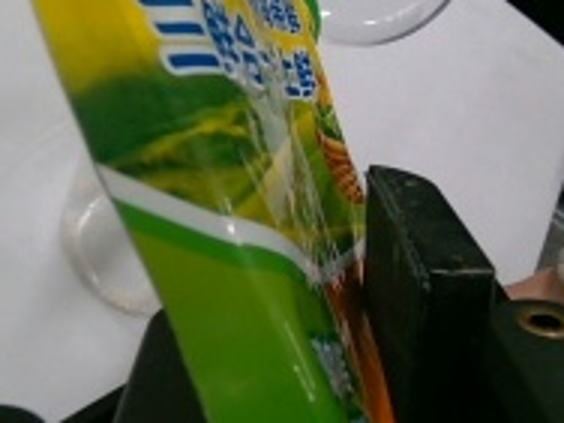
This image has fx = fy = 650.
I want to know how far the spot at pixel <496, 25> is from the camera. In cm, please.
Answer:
47.0 centimetres.
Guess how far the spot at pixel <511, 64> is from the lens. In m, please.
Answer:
0.457 metres.
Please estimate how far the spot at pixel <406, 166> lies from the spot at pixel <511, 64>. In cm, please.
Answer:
14.5 centimetres.
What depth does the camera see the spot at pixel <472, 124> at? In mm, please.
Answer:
413 millimetres.
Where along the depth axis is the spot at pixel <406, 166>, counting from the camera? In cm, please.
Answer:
37.2 centimetres.
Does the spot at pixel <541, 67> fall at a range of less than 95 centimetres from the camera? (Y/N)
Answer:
Y.
